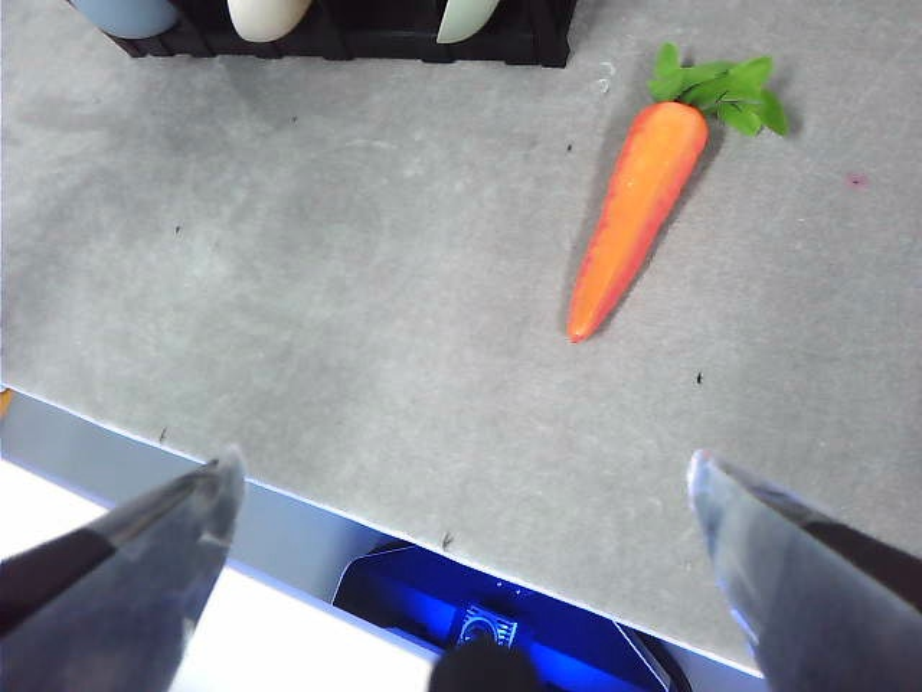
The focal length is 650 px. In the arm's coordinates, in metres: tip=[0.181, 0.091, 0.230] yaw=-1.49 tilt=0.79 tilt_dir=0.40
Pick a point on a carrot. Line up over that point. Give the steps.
Carrot: pixel (638, 216)
Where the gripper would land: (599, 545)
Offset right in the picture ≈ 0.037 m
Offset up in the picture ≈ 0.167 m
Picture right, in the arm's axes = (cos(yaw), sin(yaw)) = (cos(-1.49), sin(-1.49)) = (0.081, -0.997)
Picture up, in the arm's axes = (-sin(yaw), cos(yaw)) = (0.997, 0.081)
Move = offset right × picture right + offset up × picture up = 0.037 × (0.081, -0.997) + 0.167 × (0.997, 0.081) = (0.169, -0.023) m
New position = tip + move = (0.181, 0.091) + (0.169, -0.023) = (0.350, 0.068) m
Length of the move = √(0.169² + (-0.023)²) = 0.171 m
Lined up to begin with (within 0.02 m)? 0.171 ≥ 0.02, so no
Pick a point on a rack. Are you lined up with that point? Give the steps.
Rack: pixel (347, 36)
Where the gripper would land: (599, 545)
Offset right in the picture ≈ -0.151 m
Offset up in the picture ≈ 0.348 m
Picture right, in the arm's axes = (cos(yaw), sin(yaw)) = (cos(-1.49), sin(-1.49)) = (0.081, -0.997)
Picture up, in the arm's axes = (-sin(yaw), cos(yaw)) = (0.997, 0.081)
Move = offset right × picture right + offset up × picture up = -0.151 × (0.081, -0.997) + 0.348 × (0.997, 0.081) = (0.335, 0.179) m
New position = tip + move = (0.181, 0.091) + (0.335, 0.179) = (0.516, 0.270) m
Length of the move = √(0.335² + 0.179²) = 0.380 m
Lined up (within 0.02 m)? 0.380 ≥ 0.02, so no
